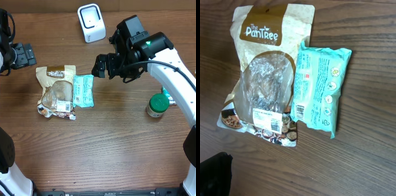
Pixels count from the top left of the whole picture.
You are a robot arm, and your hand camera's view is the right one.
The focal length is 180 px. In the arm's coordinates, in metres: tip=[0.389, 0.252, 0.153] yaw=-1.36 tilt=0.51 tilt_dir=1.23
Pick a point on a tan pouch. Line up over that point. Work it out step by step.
Tan pouch: at (267, 71)
Where the gripper would land: (376, 105)
Error right in the picture ~ -0.166 m
Error up in the picture ~ 0.042 m
Picture right, in the arm's axes = (cos(yaw), sin(yaw)) = (cos(-1.36), sin(-1.36)) = (0.209, -0.978)
Picture up, in the arm's axes = (-sin(yaw), cos(yaw)) = (0.978, 0.209)
Move = error right * picture right + error up * picture up = -0.166 * (0.209, -0.978) + 0.042 * (0.978, 0.209) = (0.006, 0.171) m
New position = tip + move = (0.389, 0.252) + (0.006, 0.171) = (0.395, 0.423) m
Distance to move = sqrt(0.006**2 + 0.171**2) = 0.171 m
Lined up before the move (within 0.02 m)? 0.171 >= 0.02, so no
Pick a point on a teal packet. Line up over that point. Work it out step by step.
Teal packet: at (318, 90)
Where the gripper would land: (376, 105)
Error right in the picture ~ -0.076 m
Error up in the picture ~ 0.018 m
Picture right, in the arm's axes = (cos(yaw), sin(yaw)) = (cos(-1.36), sin(-1.36)) = (0.209, -0.978)
Picture up, in the arm's axes = (-sin(yaw), cos(yaw)) = (0.978, 0.209)
Move = error right * picture right + error up * picture up = -0.076 * (0.209, -0.978) + 0.018 * (0.978, 0.209) = (0.002, 0.078) m
New position = tip + move = (0.389, 0.252) + (0.002, 0.078) = (0.391, 0.330) m
Distance to move = sqrt(0.002**2 + 0.078**2) = 0.078 m
Lined up before the move (within 0.02 m)? 0.078 >= 0.02, so no
